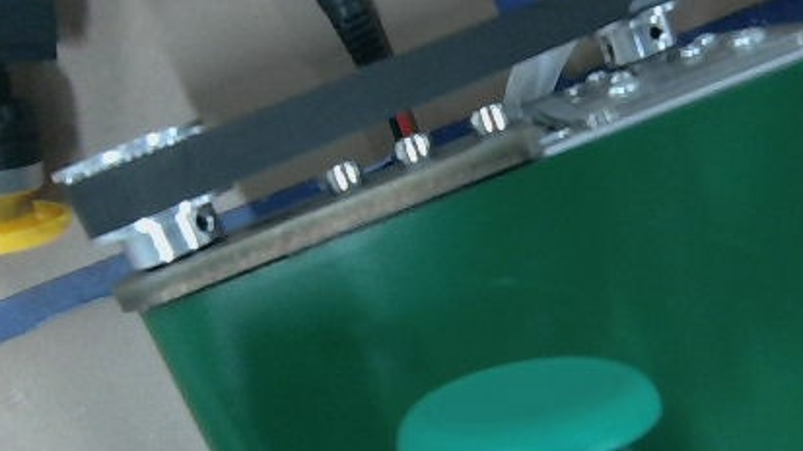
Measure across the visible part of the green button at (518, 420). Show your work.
Actual size ≈ 4.0 cm
Edge pixels: (401, 427), (659, 413)
Size in the image = √((659 − 401)² + (427 − 413)²) = 258 px
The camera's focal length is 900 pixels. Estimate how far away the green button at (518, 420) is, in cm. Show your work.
Depth = focal length × actual size / size in the image = 900 × 4.0 / 258 = 14.0 cm
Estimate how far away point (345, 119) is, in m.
0.162
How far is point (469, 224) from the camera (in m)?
0.160
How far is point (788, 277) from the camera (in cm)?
17.0
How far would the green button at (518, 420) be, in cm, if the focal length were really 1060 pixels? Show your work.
Depth = focal length × actual size / size in the image = 1060 × 4.0 / 258 = 16.4 cm
